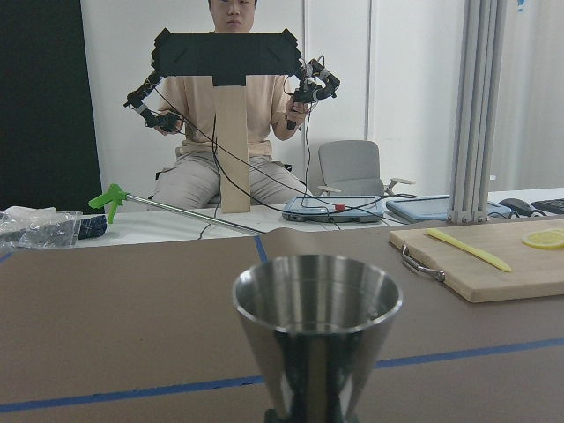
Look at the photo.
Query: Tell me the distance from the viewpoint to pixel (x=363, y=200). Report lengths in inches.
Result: about 51.6 inches
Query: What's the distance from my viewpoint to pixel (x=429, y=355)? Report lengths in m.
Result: about 0.366 metres
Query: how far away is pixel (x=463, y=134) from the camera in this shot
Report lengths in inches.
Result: about 28.4 inches
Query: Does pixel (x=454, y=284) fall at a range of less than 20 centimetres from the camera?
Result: no
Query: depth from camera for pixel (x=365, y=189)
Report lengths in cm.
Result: about 257.6 centimetres
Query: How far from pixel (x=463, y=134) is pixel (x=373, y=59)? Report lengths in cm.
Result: about 207.4 centimetres
